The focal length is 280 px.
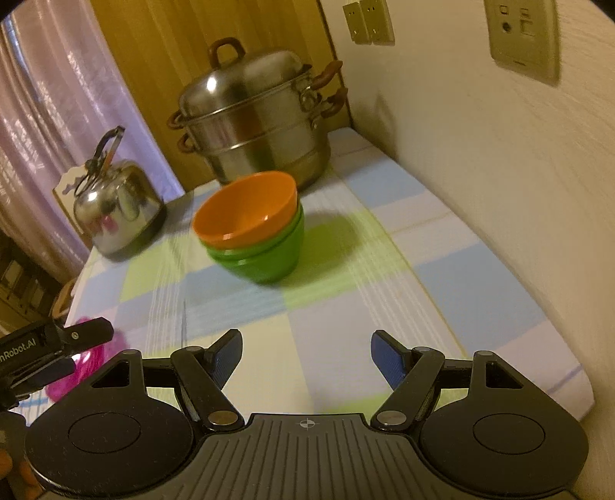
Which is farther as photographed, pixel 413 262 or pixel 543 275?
pixel 413 262

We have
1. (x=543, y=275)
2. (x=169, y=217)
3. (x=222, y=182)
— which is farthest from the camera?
(x=169, y=217)

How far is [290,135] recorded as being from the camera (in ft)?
1.517

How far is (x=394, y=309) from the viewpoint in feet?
1.090

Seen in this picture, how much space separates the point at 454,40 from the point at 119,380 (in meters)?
0.405

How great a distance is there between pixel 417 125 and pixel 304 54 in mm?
375

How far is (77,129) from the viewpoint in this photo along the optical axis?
1.105m

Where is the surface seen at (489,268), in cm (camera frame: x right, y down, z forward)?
(24.1, 0.4, 32.2)

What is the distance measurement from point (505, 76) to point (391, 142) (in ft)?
1.205

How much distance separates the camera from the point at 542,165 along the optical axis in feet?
0.649

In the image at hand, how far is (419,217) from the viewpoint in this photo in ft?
1.384

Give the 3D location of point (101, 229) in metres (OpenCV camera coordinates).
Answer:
(-0.476, -0.084, 0.543)

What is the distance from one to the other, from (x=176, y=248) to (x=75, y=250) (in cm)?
167.9

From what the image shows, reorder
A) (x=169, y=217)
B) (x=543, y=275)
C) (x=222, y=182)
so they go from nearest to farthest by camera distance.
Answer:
1. (x=543, y=275)
2. (x=222, y=182)
3. (x=169, y=217)

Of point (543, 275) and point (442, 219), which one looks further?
point (442, 219)

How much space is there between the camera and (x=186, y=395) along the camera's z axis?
68 mm

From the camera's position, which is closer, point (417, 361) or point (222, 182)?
point (417, 361)

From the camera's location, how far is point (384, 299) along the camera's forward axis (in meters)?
0.346

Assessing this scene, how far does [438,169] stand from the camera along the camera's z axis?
1.362 feet

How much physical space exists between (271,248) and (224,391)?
0.614 feet

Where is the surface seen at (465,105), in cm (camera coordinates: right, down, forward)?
(19.8, -19.8, 27.4)

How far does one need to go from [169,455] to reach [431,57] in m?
0.441

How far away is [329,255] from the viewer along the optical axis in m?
0.424
